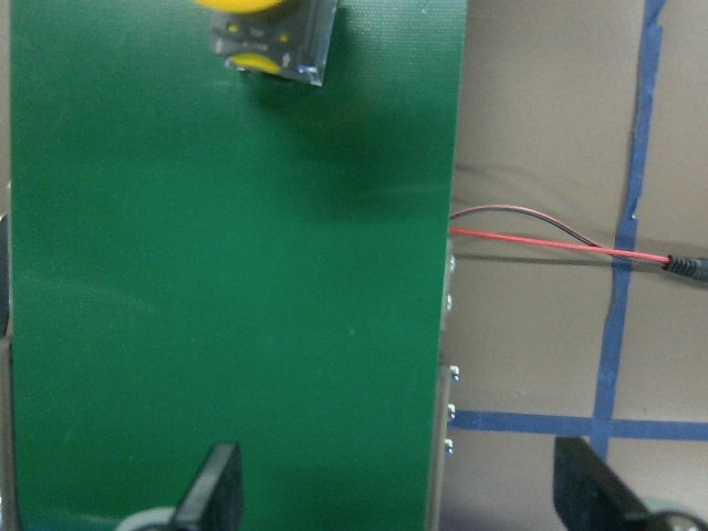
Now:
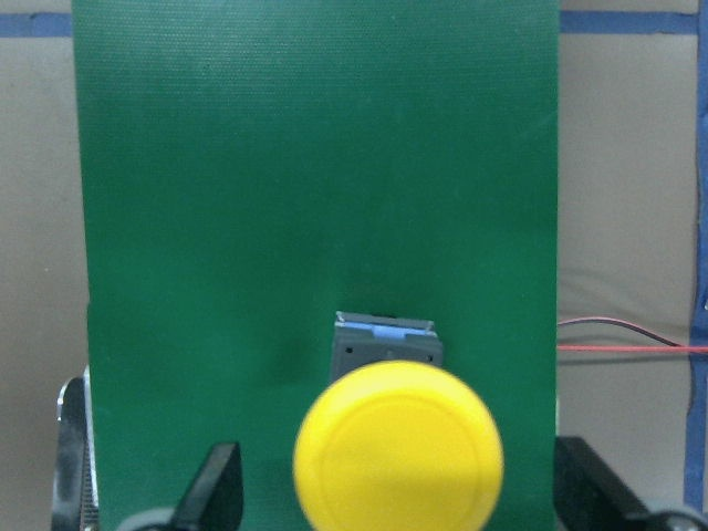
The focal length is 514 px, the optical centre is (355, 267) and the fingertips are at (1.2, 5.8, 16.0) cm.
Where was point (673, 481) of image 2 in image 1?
[585, 385]
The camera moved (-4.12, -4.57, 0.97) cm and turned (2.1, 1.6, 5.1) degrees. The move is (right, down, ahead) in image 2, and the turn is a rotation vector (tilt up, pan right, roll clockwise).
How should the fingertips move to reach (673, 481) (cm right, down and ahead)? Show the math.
Same point in image 1: (585, 385)
Lens distortion: small
Without the rotation = (585, 385) rotated by (-2.1, -1.6, -5.1) degrees = (580, 383)
Shift in y = 383 − 481 = -98 px
Pixels from centre = 383 − 267 = 116 px
Depth = (focal length × move down − pixels from centre × move ahead) / shift = (514 × (-4.57) − 116 × 0.97) / (-98) = (-2348.98 − 112.52) / (-98) = -2461.5 / (-98) = 25.1 cm
Right of the camera ≈ 15.6 cm
Down from the camera ≈ 10.6 cm
Offset = (right, down, depth) − fingertips = (15.6, 10.6, 25.1) − (1.2, 5.8, 16.0) = (14.4, 4.8, 9.1) cm
Between the fingers? no
